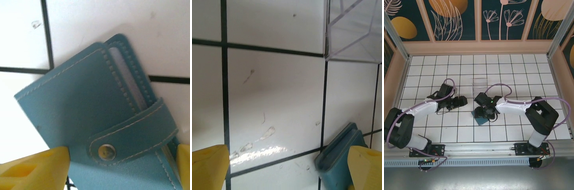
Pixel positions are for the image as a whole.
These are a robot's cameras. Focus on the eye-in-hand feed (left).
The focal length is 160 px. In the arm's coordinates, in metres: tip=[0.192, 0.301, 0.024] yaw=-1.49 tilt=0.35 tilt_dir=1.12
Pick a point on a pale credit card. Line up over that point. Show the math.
Pale credit card: pixel (128, 77)
Where the gripper would land: (121, 154)
Error right in the image ≈ 0.004 m
Error up in the image ≈ 0.046 m
Image right, in the arm's axes = (cos(yaw), sin(yaw)) = (cos(-1.49), sin(-1.49)) = (0.081, -0.997)
Image up, in the arm's axes = (-sin(yaw), cos(yaw)) = (0.997, 0.081)
Move = error right * image right + error up * image up = 0.004 * (0.081, -0.997) + 0.046 * (0.997, 0.081) = (0.046, 0.000) m
Target = tip + move = (0.192, 0.301) + (0.046, 0.000) = (0.238, 0.301) m
Length of the move = sqrt(0.046^2 + 0.000^2) = 0.046 m
Lined up before the move (within 0.02 m)? 0.046 >= 0.02, so no
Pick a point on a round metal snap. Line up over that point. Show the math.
Round metal snap: pixel (107, 151)
Where the gripper would land: (121, 154)
Error right in the image ≈ -0.005 m
Error up in the image ≈ 0.008 m
Image right, in the arm's axes = (cos(yaw), sin(yaw)) = (cos(-1.49), sin(-1.49)) = (0.081, -0.997)
Image up, in the arm's axes = (-sin(yaw), cos(yaw)) = (0.997, 0.081)
Move = error right * image right + error up * image up = -0.005 * (0.081, -0.997) + 0.008 * (0.997, 0.081) = (0.008, 0.006) m
Target = tip + move = (0.192, 0.301) + (0.008, 0.006) = (0.200, 0.307) m
Length of the move = sqrt(0.008^2 + 0.006^2) = 0.010 m
Lined up before the move (within 0.02 m)? 0.010 < 0.02, so yes
